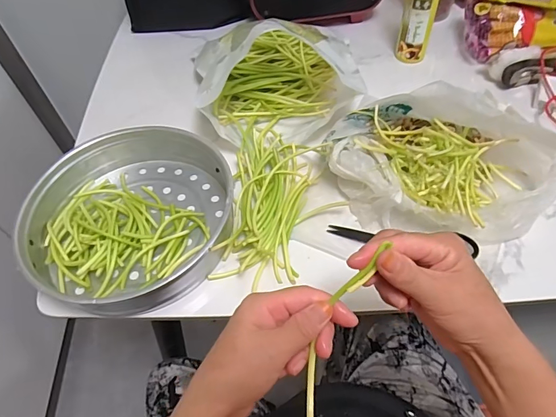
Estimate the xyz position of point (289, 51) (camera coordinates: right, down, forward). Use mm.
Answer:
(18, -255, 648)

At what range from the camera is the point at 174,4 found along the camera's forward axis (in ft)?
2.60

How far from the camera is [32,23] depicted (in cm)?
105.6

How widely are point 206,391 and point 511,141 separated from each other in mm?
463

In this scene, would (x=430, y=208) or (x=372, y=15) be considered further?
(x=372, y=15)

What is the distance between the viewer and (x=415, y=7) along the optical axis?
64.1cm

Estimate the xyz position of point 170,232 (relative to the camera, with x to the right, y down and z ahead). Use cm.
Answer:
(-14.0, 3.1, 51.7)

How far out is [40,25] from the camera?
107.3cm

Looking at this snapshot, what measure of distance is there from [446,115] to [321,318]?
1.179ft

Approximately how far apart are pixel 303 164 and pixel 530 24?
459mm

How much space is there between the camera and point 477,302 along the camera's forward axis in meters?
0.27

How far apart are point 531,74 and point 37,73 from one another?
1.20 m

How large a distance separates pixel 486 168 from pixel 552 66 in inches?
9.56

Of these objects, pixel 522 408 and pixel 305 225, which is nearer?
pixel 522 408

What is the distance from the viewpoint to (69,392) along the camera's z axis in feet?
3.71

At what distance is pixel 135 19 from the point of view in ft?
2.69

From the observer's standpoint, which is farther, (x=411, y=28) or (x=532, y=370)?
(x=411, y=28)

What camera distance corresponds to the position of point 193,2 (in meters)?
0.79

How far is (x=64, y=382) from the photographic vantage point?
1.14 meters

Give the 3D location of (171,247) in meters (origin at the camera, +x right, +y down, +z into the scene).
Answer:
(-0.133, 0.049, 0.497)

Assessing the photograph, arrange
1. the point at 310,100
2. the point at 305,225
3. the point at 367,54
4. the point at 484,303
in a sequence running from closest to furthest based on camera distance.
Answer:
the point at 484,303, the point at 305,225, the point at 310,100, the point at 367,54

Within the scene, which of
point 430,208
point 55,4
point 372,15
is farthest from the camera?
point 55,4

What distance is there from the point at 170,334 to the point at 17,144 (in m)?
0.71
